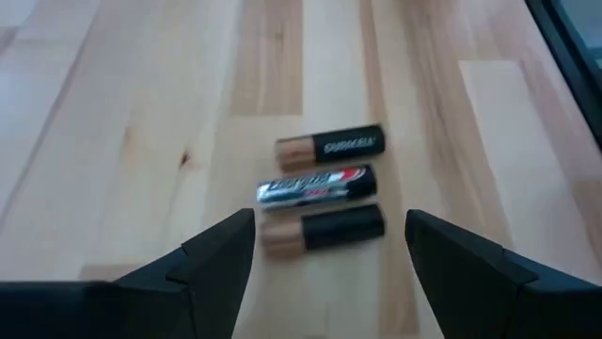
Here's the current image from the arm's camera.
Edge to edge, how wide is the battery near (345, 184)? That'd be about 0.012 m.
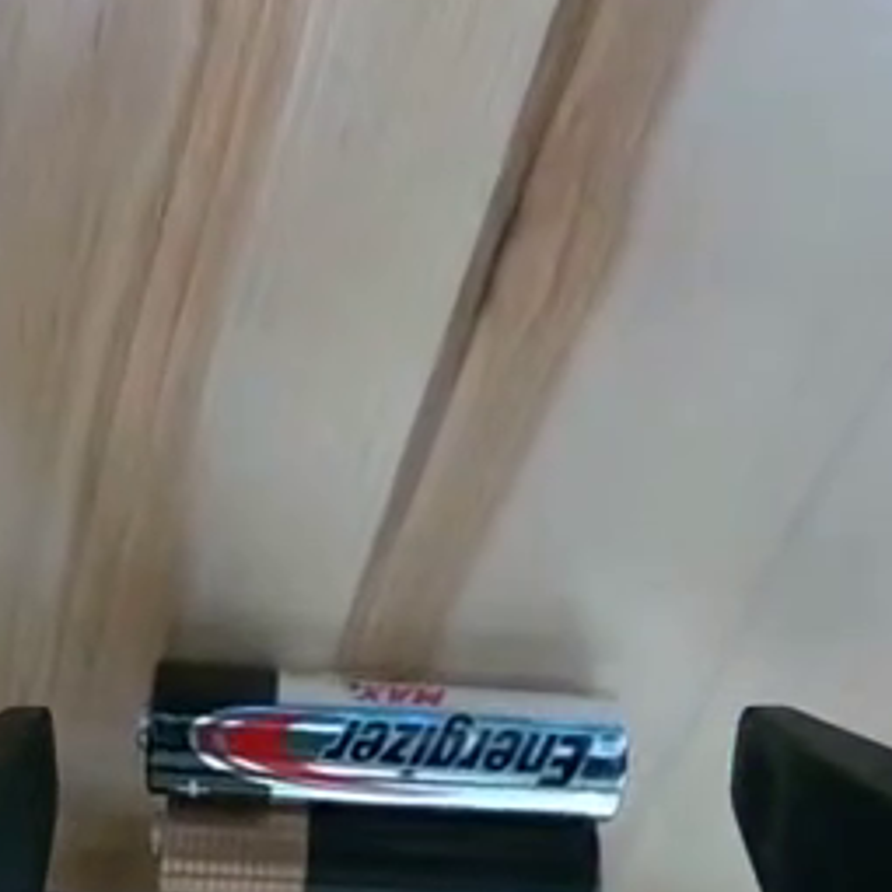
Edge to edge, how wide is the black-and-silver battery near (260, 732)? That'd be about 0.011 m.
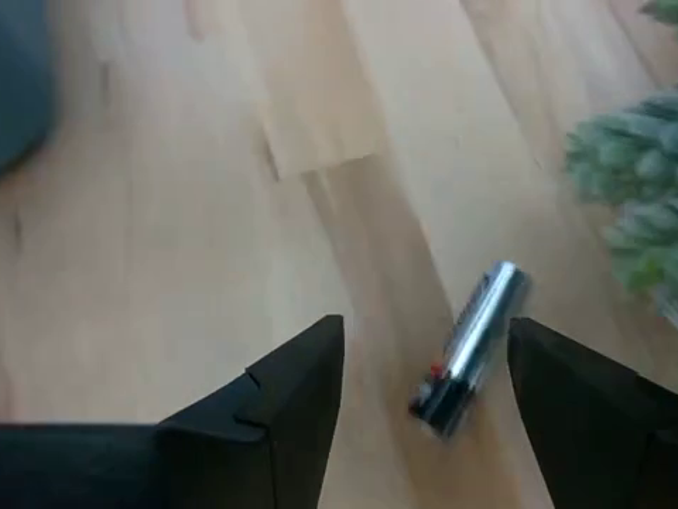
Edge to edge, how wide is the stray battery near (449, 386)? That'd be about 0.013 m.
